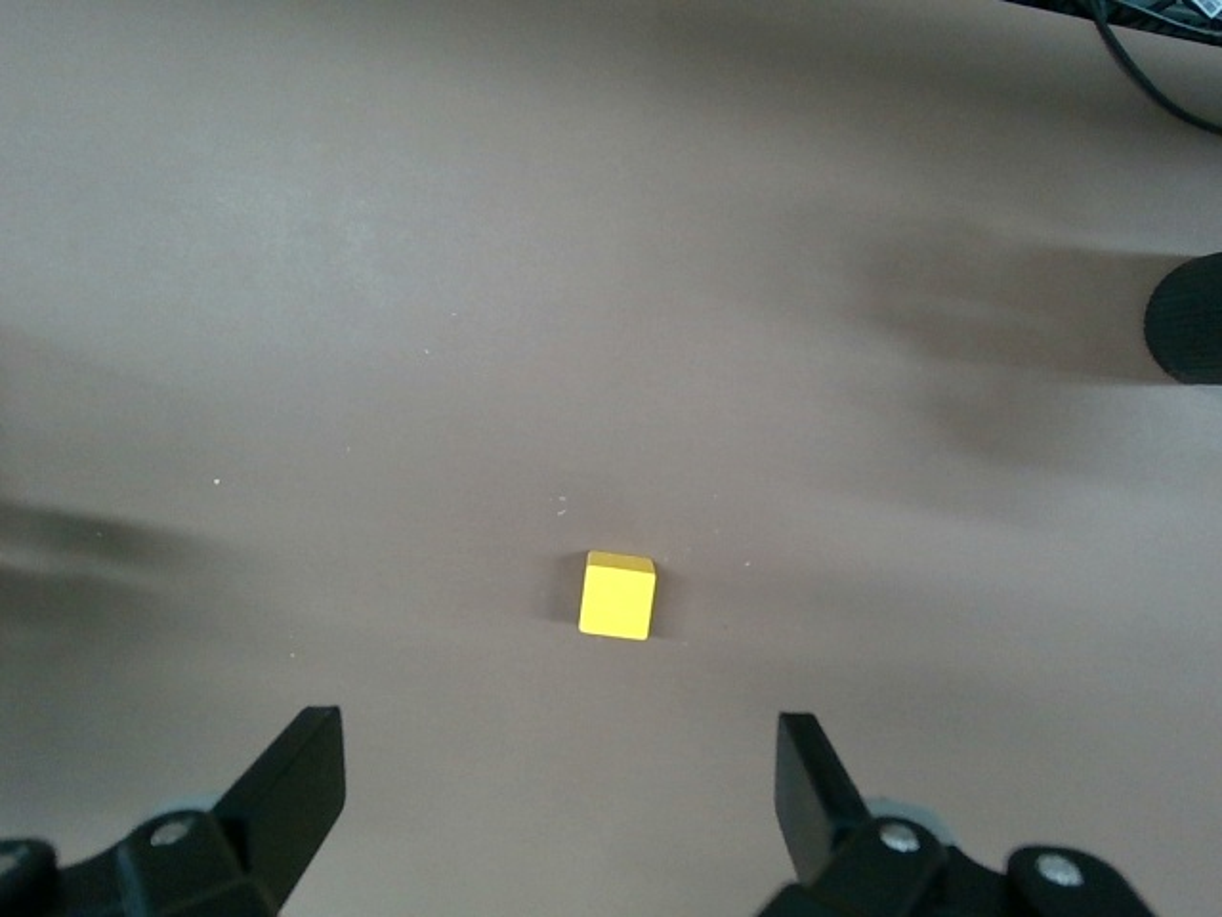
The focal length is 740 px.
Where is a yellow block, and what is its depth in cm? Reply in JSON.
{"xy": [617, 597], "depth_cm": 52.2}
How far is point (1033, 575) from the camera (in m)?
0.571
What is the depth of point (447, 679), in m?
0.578
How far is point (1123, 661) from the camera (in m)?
0.578
